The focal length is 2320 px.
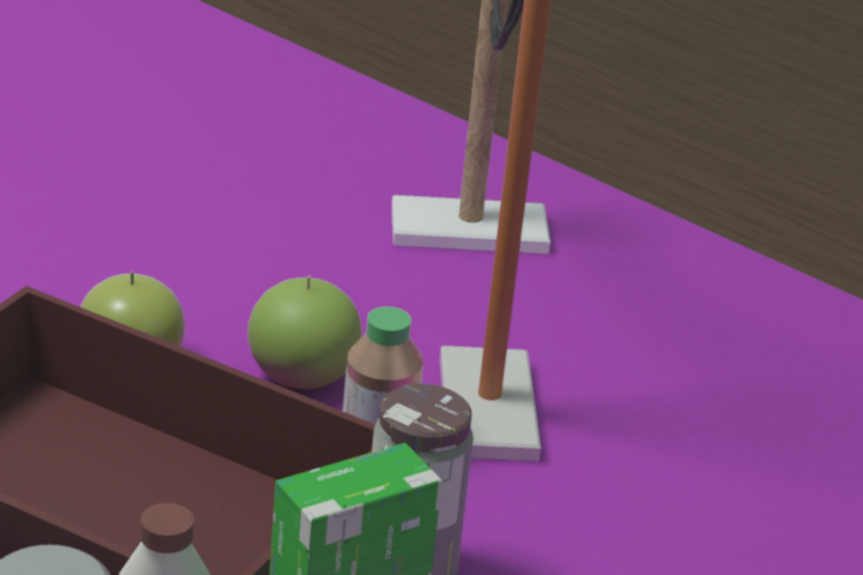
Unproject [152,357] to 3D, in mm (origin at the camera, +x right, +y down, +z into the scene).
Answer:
(-195, 49, 1617)

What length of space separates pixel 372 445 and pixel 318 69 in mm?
684

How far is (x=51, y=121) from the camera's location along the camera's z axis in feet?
6.65

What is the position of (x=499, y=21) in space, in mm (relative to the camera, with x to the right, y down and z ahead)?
(52, -204, 1775)

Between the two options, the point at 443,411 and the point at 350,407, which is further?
the point at 350,407

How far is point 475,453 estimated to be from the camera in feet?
5.42

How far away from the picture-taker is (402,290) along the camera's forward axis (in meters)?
1.84

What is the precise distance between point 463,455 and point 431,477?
15.6 cm

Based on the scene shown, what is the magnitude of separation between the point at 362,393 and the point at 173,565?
0.32m

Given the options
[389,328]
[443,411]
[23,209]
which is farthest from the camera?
[23,209]

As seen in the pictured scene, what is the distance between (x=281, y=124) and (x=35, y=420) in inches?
19.80

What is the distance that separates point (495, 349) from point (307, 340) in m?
0.14

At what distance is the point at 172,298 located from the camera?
5.528ft

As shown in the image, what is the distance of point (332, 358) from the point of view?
167.3cm

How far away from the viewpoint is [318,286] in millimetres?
1689

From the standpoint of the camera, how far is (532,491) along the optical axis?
5.340 ft

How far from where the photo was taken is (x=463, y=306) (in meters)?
1.83

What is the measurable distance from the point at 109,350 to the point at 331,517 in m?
0.40

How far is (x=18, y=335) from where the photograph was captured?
1.66 metres

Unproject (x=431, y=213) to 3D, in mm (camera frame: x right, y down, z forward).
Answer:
(0, -61, 1918)

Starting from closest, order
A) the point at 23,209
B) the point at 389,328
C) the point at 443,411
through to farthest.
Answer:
the point at 443,411 → the point at 389,328 → the point at 23,209
